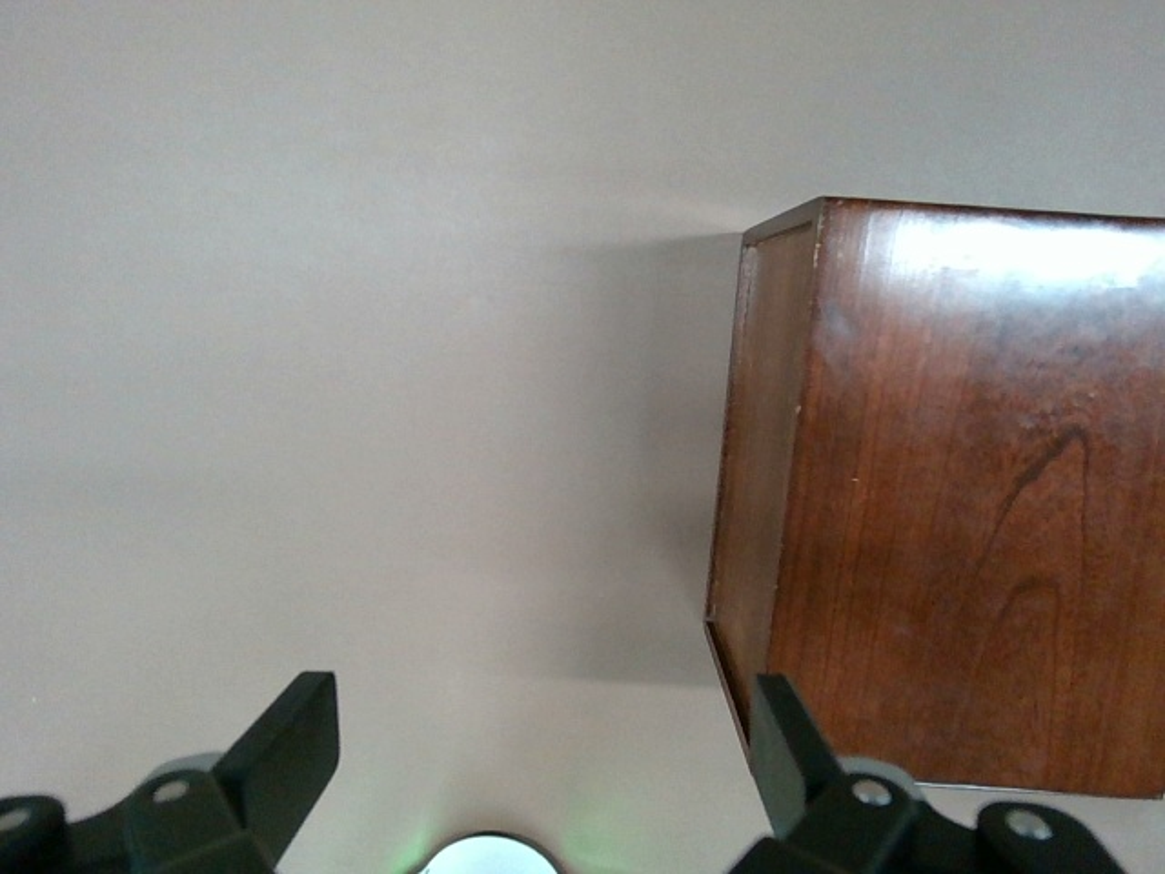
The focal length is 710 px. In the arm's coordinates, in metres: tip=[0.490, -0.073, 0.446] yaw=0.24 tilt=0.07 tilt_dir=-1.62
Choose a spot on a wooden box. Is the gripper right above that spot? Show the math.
Wooden box: at (940, 545)
Going straight down, the gripper lands at: (587, 434)
Gap right in the image ~ 0.207 m
Gap up in the image ~ -0.037 m
Image right, in the arm's axes = (cos(yaw), sin(yaw)) = (cos(0.24), sin(0.24)) = (0.971, 0.238)
Image up, in the arm's axes = (-sin(yaw), cos(yaw)) = (-0.238, 0.971)
Move = gap right * image right + gap up * image up = 0.207 * (0.971, 0.238) + (-0.037) * (-0.238, 0.971) = (0.210, 0.013) m
Target = tip + move = (0.490, -0.073) + (0.210, 0.013) = (0.700, -0.060) m
Length of the move = sqrt(0.210**2 + 0.013**2) = 0.210 m
Lined up (within 0.02 m)? 0.210 >= 0.02, so no
